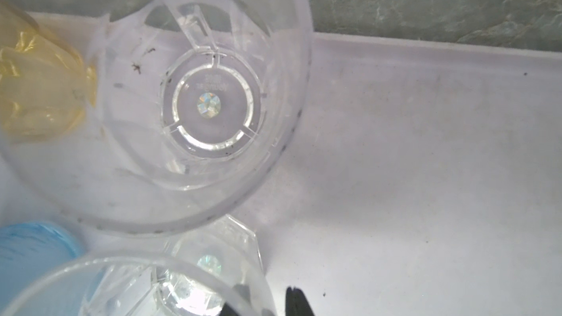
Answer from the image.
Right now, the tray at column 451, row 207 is 12.5 centimetres from the gripper tips.
